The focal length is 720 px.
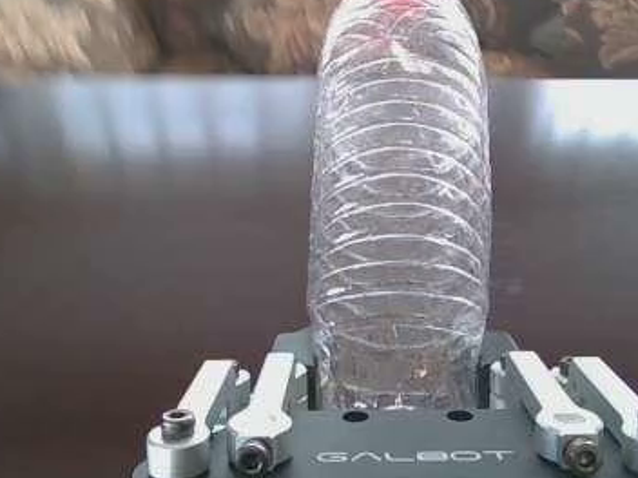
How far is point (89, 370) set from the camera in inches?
13.79

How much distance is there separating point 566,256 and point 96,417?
0.265 meters

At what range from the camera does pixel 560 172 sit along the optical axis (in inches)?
18.61

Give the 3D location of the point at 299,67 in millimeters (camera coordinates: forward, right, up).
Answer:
(1292, -35, 315)

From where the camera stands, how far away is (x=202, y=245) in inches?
16.44

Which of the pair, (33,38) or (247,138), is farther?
(33,38)

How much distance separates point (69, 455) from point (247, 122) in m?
0.279

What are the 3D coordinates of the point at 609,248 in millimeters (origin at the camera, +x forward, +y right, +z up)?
(414, 172, -6)

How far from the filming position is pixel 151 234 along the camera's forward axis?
425 millimetres

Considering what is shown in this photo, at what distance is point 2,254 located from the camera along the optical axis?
0.415 metres

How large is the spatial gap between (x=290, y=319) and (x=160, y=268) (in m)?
0.084

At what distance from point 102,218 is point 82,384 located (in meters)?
0.126

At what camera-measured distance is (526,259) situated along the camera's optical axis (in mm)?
407

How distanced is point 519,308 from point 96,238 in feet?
0.800

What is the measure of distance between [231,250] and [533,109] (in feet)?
0.881

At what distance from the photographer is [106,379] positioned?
34.6cm

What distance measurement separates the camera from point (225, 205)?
1.462ft

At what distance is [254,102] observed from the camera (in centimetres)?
54.5

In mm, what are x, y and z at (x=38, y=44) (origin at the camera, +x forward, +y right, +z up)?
(1119, -440, 307)
